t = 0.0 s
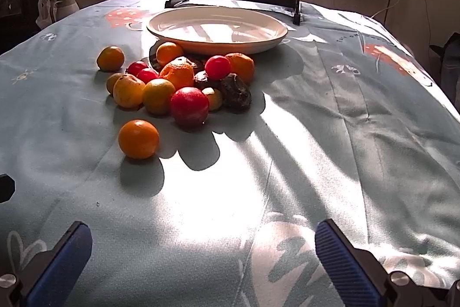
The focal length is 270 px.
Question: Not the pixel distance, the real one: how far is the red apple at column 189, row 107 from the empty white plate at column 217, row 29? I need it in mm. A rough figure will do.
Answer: 316 millimetres.

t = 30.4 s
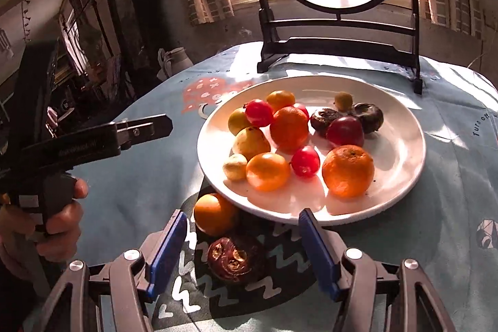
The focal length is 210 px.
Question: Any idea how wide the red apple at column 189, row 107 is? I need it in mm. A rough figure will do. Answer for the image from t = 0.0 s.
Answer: 38 millimetres.

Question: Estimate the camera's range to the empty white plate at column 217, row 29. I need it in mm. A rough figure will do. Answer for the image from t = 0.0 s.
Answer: 498 millimetres.

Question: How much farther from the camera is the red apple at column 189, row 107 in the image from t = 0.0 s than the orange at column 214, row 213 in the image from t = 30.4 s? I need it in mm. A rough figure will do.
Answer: 93 millimetres.

